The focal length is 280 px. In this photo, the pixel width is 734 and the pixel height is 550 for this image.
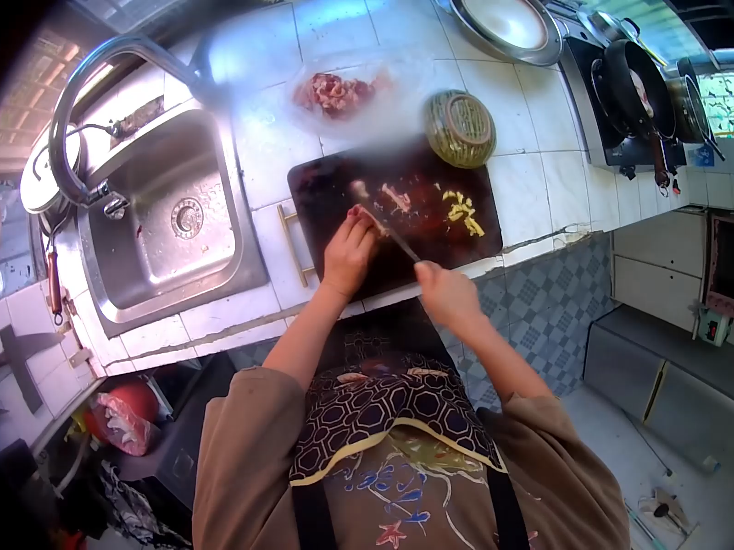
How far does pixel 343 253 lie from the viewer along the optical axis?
430 mm

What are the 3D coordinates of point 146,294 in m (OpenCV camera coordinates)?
(-0.554, 0.043, 0.544)

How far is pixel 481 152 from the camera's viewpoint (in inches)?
17.11

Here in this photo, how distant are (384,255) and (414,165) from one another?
188mm

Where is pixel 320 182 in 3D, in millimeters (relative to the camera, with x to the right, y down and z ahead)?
(-80, -154, 453)

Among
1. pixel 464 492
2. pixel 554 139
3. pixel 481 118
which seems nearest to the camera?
pixel 464 492

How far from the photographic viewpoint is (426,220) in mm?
484

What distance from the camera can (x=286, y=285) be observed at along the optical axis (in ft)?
1.66

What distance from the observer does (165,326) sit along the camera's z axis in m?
0.49

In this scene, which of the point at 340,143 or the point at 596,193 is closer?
the point at 340,143

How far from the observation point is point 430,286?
0.40 m

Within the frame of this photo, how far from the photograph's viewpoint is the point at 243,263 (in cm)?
47.7

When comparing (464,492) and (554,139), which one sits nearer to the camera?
(464,492)

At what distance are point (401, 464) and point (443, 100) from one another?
1.746ft

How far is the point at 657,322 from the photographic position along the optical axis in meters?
1.34

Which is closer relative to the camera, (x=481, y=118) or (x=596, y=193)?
(x=481, y=118)

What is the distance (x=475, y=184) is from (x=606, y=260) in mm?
1728

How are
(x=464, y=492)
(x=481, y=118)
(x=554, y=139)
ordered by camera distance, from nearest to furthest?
(x=464, y=492) → (x=481, y=118) → (x=554, y=139)

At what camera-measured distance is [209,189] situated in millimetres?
642

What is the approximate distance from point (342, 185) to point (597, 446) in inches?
77.33

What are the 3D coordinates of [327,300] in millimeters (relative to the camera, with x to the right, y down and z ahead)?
(-60, 38, 427)

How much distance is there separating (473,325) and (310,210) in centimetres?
31.8

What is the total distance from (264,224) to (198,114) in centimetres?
29.5
